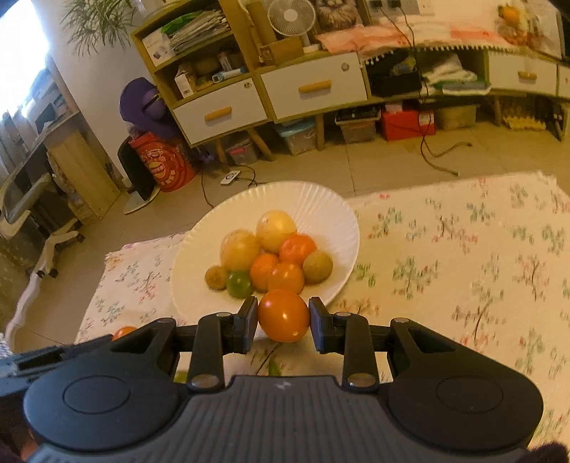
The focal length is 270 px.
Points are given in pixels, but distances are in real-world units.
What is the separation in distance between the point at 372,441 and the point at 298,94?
1.01 m

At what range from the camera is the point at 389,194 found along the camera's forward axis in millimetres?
316

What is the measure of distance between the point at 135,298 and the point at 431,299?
0.37 m

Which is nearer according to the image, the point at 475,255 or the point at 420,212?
the point at 475,255

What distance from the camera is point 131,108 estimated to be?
36.12 inches

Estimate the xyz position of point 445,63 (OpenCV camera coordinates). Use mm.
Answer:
(631, -693, 708)

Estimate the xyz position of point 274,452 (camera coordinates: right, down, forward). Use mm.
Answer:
(-1, 37, 36)

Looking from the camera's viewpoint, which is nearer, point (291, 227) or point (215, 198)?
point (291, 227)

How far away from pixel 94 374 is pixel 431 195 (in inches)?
13.69

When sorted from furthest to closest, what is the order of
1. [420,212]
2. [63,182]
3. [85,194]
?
[85,194] → [63,182] → [420,212]

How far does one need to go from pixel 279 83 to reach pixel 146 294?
84.4 centimetres

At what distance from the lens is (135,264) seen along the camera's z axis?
0.39m

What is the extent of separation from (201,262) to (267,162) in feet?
2.98

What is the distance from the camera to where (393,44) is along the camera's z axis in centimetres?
66.7

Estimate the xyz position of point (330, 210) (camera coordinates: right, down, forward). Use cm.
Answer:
(5.2, -3.4, 28.5)

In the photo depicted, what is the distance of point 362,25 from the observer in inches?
31.57

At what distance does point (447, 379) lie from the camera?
0.164 ft

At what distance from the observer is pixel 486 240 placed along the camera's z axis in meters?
0.22

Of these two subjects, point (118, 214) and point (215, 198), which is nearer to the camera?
point (215, 198)

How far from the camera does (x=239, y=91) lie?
2.852 feet

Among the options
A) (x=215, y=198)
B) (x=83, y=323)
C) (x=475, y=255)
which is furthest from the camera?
(x=215, y=198)

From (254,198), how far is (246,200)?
1.1 centimetres

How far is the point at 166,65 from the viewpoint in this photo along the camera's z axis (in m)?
0.80
